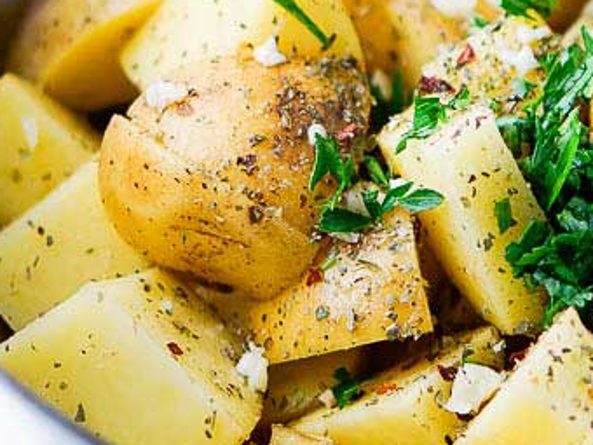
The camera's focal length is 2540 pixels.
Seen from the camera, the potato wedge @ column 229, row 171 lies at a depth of 392 mm.
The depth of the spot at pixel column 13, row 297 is 409 mm.
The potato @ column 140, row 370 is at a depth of 381 mm.
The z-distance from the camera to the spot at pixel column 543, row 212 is 392 mm.
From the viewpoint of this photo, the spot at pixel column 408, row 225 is 391 mm away.
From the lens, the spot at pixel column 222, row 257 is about 396 mm away.
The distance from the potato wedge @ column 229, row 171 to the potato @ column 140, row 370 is 33 mm.
